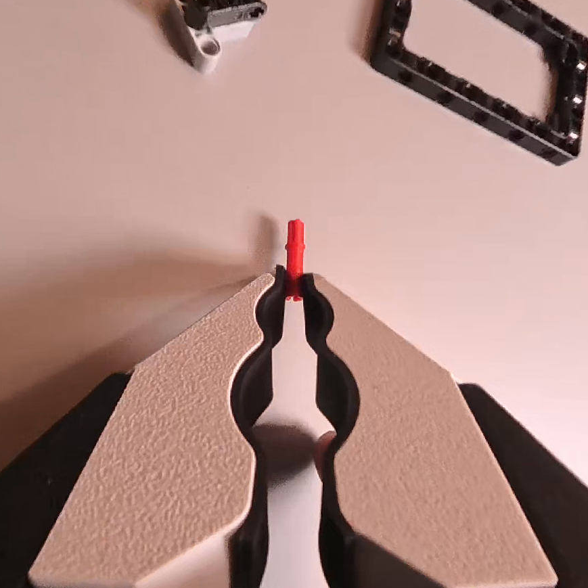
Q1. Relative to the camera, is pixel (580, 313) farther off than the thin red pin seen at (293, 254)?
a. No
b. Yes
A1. b

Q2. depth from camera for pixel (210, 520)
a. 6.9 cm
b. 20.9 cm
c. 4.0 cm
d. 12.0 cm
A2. a

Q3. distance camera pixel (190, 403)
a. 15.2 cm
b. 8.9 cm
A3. b

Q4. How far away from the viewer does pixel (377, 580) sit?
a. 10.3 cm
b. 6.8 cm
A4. b

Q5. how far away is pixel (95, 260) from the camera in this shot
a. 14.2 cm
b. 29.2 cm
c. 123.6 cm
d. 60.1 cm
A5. a

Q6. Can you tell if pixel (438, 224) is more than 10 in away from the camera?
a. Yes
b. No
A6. b

